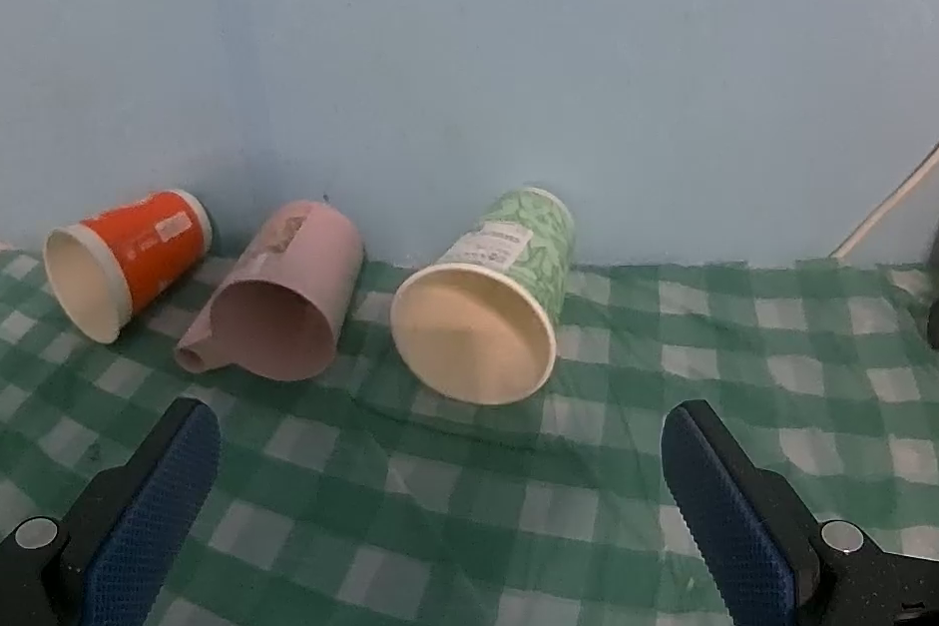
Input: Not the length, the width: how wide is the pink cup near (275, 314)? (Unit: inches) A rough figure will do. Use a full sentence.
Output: In reality, the pink cup near (275, 314) is 3 inches wide.
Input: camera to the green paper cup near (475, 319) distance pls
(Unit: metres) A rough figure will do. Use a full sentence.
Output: The z-distance from the camera to the green paper cup near (475, 319) is 0.37 metres.
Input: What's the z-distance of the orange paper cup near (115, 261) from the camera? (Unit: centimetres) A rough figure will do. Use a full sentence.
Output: Looking through the camera, the orange paper cup near (115, 261) is about 35 centimetres away.
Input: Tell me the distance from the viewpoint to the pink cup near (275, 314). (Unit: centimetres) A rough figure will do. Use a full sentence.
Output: From where the picture was taken, the pink cup near (275, 314) is about 36 centimetres away.
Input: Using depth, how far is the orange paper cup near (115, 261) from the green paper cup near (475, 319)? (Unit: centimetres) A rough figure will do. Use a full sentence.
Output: The vector from the orange paper cup near (115, 261) to the green paper cup near (475, 319) has a length of 23 centimetres.
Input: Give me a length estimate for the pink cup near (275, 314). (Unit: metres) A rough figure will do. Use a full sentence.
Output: The longest visible dimension of the pink cup near (275, 314) is 0.11 metres.
